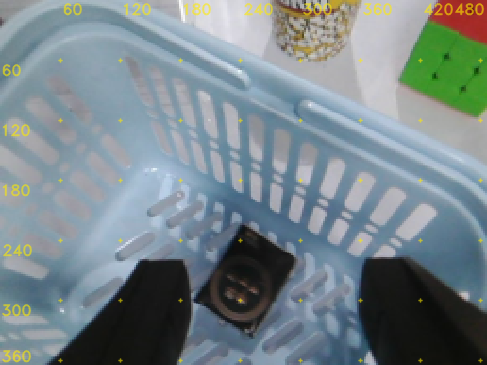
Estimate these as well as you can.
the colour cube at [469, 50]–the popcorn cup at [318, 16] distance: 14 cm
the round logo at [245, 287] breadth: 5 cm
